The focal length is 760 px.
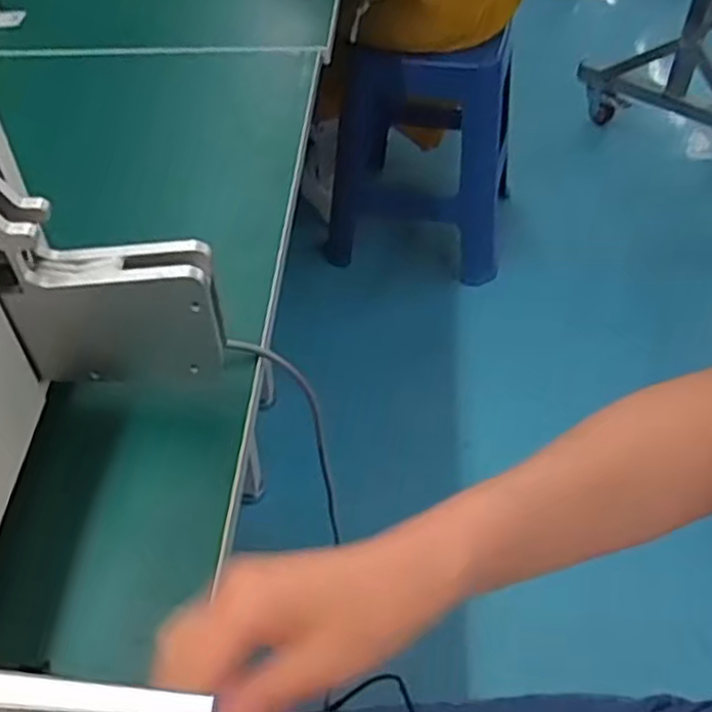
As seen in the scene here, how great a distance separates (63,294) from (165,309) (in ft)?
0.187

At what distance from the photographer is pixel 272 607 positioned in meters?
0.295

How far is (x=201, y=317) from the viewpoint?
0.431 m

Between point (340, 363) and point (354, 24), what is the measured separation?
61.1 centimetres

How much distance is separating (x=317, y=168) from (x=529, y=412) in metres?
0.685

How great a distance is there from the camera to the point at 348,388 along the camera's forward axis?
1.505 m

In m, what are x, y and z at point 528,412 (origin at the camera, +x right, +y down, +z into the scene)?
(0.361, 0.119, 1.653)

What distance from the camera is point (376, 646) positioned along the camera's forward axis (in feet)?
0.975

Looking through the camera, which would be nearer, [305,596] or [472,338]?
[305,596]

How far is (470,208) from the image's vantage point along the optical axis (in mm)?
1492

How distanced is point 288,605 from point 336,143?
138.7 centimetres

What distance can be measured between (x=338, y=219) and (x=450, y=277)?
0.260 metres

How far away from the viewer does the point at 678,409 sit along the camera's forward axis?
399 millimetres

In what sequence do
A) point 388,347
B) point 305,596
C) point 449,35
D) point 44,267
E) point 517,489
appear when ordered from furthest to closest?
point 388,347, point 449,35, point 44,267, point 517,489, point 305,596

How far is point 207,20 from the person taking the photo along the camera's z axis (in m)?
1.090

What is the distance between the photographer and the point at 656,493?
387 millimetres

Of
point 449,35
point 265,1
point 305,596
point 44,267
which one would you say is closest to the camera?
point 305,596

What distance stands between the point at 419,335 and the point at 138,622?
3.235 ft

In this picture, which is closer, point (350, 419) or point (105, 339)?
point (105, 339)

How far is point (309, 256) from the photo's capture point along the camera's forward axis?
5.247 ft

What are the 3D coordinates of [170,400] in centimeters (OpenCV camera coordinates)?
(-12.4, 3.0, 50.3)

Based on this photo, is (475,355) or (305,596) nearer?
(305,596)

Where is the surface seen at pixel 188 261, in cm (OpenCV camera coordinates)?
(-9.3, -5.3, 41.5)
